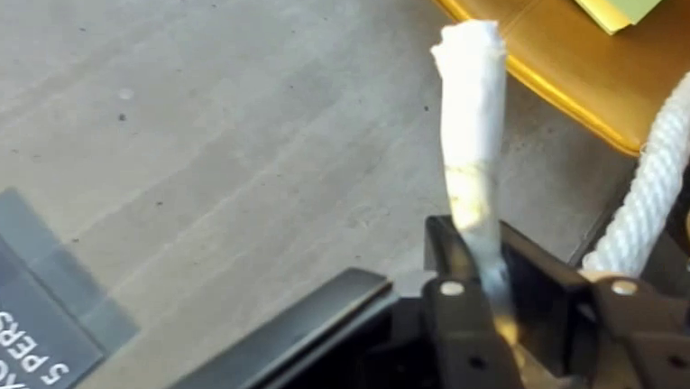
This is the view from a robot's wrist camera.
[request] How far is pixel (491, 219) located from pixel (664, 45) in meters?
[reply] 0.599 m.
[request] distance from camera to pixel (491, 219) in meters?
[reply] 0.154 m.
[request] How much distance lies between pixel (583, 113) and pixel (96, 316), point to point in meters?
[reply] 0.465 m.
[request] Estimate the true distance between pixel (410, 72) and pixel (65, 39). Measure in meters.
[reply] 0.369 m.
[request] Where along the depth axis is pixel (664, 45), counting from the camera in meters?
[reply] 0.657 m.
[request] Depth estimate for pixel (96, 316), please. Measure in meters.
[reply] 0.533 m.
